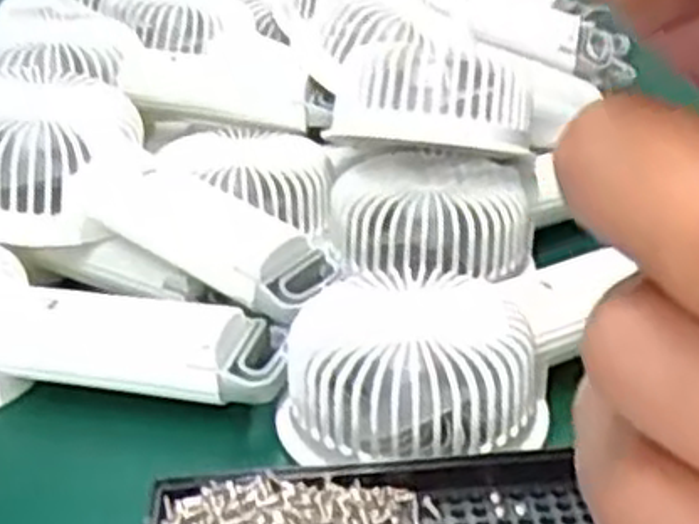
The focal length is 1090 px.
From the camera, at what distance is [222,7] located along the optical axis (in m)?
0.560

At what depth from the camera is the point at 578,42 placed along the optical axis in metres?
0.582

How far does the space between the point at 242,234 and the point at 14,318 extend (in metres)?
0.086

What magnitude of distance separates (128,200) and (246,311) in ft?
0.212

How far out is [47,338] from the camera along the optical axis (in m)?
0.376

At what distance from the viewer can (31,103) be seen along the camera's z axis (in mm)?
427

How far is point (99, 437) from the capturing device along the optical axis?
1.242ft

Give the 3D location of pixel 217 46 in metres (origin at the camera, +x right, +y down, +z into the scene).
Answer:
(-0.065, -0.107, 0.544)

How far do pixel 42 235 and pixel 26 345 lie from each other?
2.29 inches

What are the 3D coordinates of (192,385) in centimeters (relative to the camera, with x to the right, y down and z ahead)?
(-5.3, 4.1, 36.6)

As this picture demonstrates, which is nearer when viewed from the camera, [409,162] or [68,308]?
[68,308]

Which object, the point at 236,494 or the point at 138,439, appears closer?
the point at 236,494

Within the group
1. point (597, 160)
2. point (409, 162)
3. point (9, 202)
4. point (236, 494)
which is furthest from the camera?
point (409, 162)

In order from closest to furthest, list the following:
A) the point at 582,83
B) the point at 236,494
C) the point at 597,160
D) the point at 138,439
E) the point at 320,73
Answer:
the point at 597,160 < the point at 236,494 < the point at 138,439 < the point at 320,73 < the point at 582,83

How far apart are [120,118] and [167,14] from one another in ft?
0.434

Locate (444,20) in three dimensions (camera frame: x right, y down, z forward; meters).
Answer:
(0.047, -0.120, 0.545)

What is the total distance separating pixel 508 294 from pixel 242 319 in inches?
3.64

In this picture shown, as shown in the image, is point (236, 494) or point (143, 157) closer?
point (236, 494)

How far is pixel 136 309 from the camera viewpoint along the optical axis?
0.388 metres

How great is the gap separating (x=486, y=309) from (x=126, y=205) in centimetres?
14.2

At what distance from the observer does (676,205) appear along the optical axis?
0.136 metres

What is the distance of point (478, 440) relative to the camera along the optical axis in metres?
0.340

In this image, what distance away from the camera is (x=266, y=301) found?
0.387 metres
